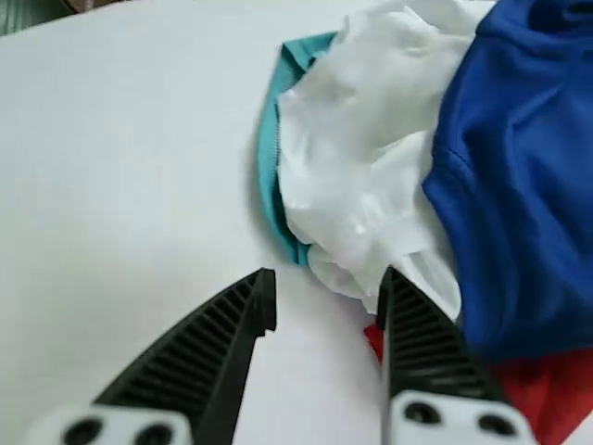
range to the spot at pixel <44, 312> (inches): 11.3
camera depth of the spot at pixel <95, 204> (inches): 12.2
farther one between the spot at pixel <81, 352> and the spot at pixel <400, 343>: spot at pixel <81, 352>
the spot at pixel <147, 312> observed depth (inches): 10.9
closer: the spot at pixel <211, 18> or the spot at pixel <406, 249>: spot at pixel <406, 249>
distance from the spot at pixel <44, 312> to the spot at pixel <400, 343> (inches): 10.9
